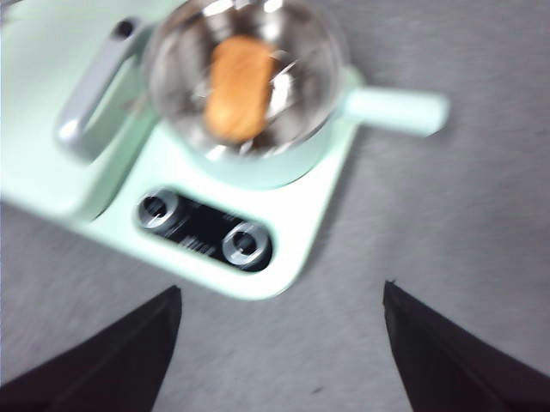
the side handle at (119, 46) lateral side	Left.
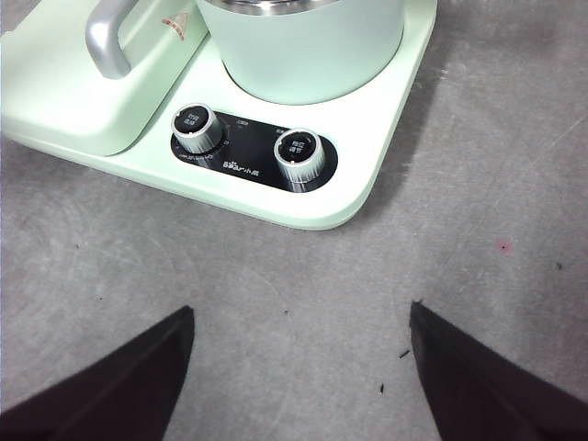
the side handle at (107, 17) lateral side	Left.
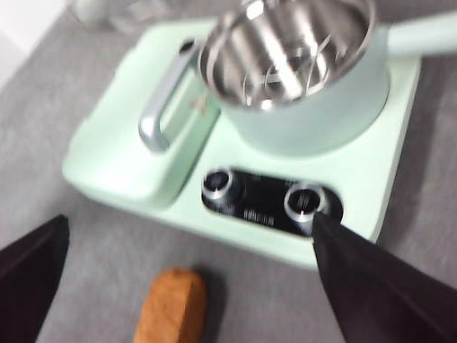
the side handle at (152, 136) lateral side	Left.
